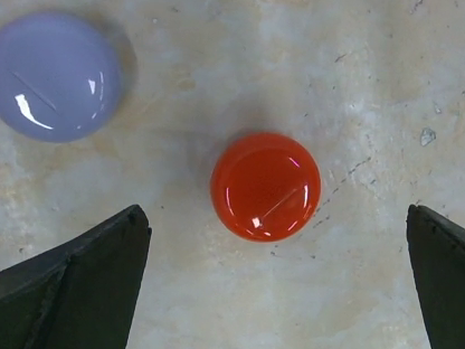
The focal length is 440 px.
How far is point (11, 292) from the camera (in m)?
0.08
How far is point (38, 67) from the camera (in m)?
0.16
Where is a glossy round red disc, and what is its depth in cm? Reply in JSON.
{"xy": [266, 177], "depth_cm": 18.5}
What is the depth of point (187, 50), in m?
0.19
